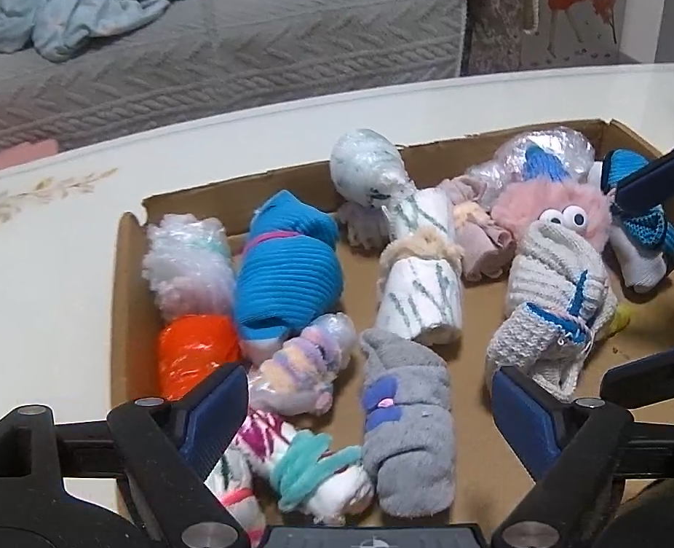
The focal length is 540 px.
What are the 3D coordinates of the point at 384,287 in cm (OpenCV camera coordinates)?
(2.3, 0.7, 26.2)

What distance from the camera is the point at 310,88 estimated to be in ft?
3.716

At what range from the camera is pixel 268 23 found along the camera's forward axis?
1.036 m

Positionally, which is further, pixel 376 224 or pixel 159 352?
pixel 376 224

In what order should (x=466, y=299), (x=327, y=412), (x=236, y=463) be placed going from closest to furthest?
(x=236, y=463) → (x=327, y=412) → (x=466, y=299)

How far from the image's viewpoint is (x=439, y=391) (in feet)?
0.657

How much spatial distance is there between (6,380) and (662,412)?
1.127 ft

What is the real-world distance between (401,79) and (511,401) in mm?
1151

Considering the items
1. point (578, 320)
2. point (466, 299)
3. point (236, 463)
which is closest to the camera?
point (236, 463)

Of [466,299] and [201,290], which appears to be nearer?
[201,290]

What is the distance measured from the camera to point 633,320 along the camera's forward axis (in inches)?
10.18

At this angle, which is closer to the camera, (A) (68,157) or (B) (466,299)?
(B) (466,299)

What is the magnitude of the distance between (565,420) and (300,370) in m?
0.128

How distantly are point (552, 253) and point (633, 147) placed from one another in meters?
0.143

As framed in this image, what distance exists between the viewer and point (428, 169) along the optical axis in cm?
32.7

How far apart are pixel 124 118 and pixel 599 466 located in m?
1.150

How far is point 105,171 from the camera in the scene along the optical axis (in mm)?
421

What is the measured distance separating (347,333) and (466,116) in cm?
28.3

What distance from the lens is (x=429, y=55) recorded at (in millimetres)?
1152

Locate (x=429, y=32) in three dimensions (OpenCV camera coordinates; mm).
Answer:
(202, -537, 1116)

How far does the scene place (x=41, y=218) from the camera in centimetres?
38.0

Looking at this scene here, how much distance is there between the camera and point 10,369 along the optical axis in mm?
272

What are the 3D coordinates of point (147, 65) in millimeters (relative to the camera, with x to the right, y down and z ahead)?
(-391, -415, 1001)
